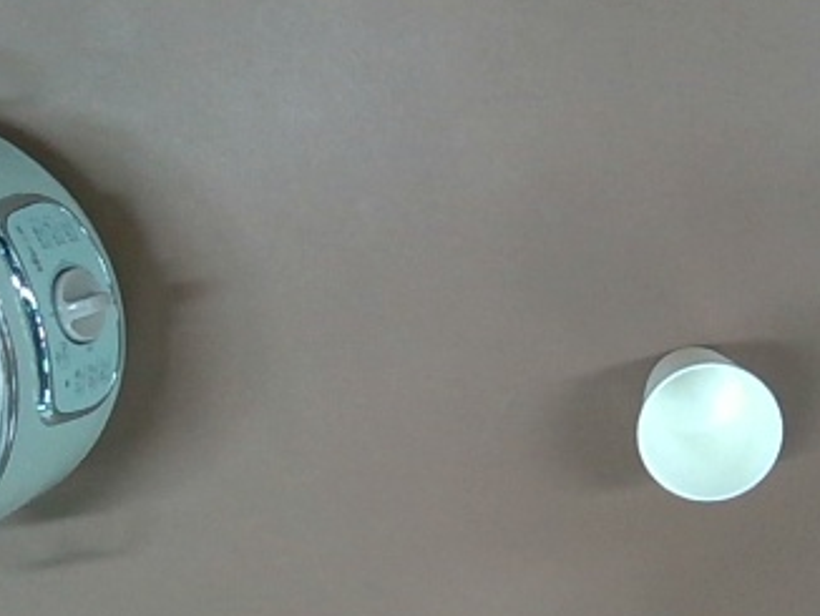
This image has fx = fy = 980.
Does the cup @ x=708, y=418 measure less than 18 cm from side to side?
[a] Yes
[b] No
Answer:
a
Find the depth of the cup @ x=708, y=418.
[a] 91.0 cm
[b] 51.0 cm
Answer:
b
